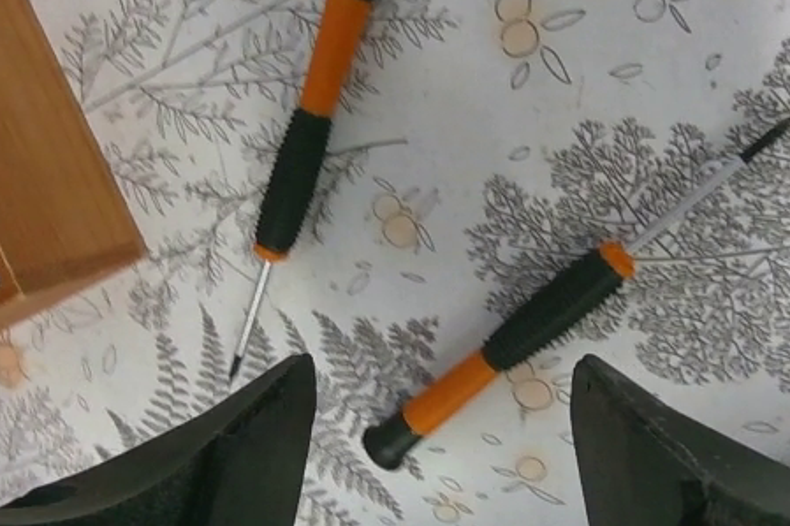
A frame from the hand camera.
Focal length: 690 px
Q: Find the distance between the screwdriver seen at (x=597, y=275) and the camera. (in inches)
A: It's 6.8 inches away.
Q: right of the claw: the screwdriver seen at (x=597, y=275)?
A: yes
